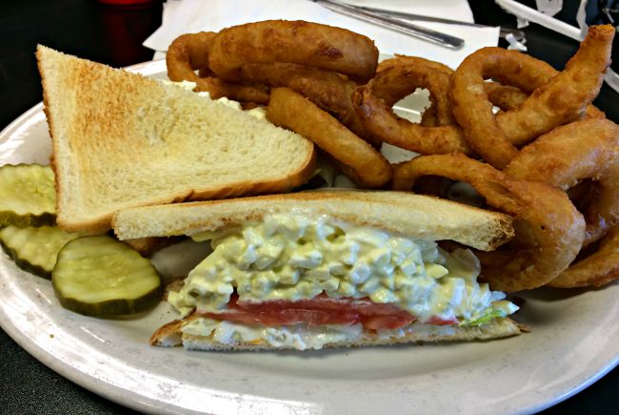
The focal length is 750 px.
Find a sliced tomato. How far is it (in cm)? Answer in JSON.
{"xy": [320, 312], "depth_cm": 26.2}
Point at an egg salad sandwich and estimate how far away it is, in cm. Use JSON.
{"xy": [329, 270], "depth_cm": 24.9}
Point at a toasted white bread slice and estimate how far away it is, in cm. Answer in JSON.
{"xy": [329, 204], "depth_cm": 25.4}
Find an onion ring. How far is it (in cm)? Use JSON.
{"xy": [528, 209], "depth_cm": 25.6}
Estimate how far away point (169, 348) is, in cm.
25.6
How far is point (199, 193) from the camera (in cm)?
28.1
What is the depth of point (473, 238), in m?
0.257
